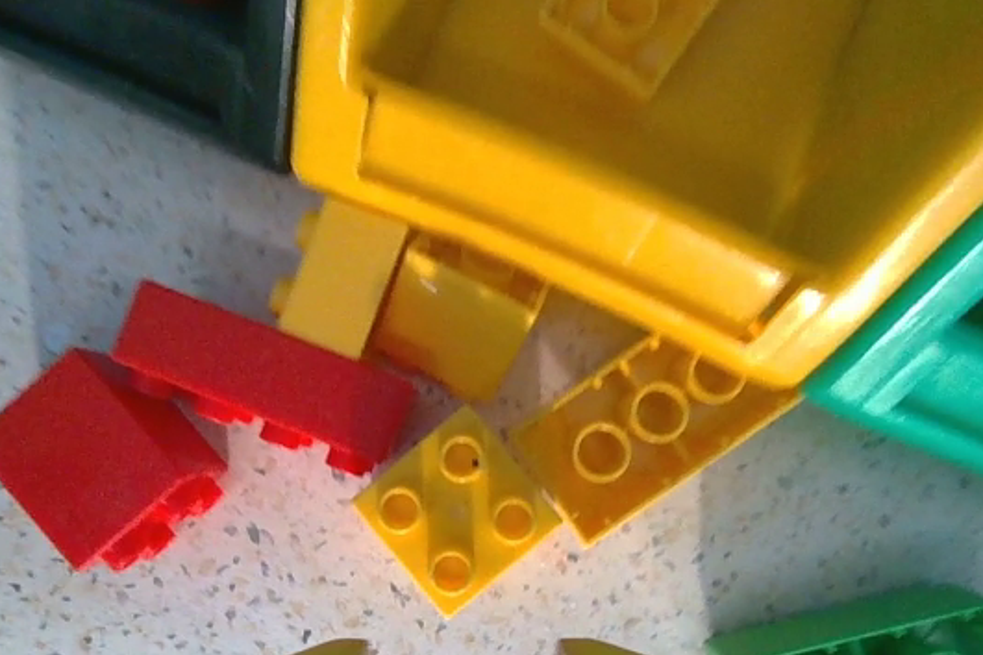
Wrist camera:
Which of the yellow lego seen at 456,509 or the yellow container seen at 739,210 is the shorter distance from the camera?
The yellow lego.
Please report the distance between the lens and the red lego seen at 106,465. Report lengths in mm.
155 millimetres.
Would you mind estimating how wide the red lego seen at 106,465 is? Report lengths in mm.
48 millimetres.
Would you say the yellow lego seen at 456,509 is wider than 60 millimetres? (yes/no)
No.
